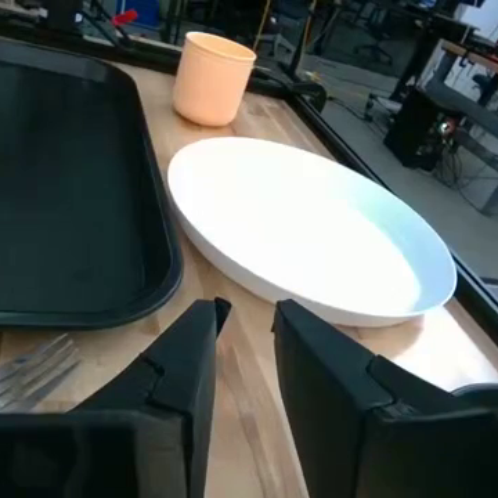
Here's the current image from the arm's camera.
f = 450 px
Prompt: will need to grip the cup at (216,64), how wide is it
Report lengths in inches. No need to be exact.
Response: 3

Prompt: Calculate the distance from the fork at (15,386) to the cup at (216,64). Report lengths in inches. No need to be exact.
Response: 16

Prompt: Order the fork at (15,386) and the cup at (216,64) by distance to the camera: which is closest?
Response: fork

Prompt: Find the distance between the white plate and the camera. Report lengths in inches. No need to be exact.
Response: 17

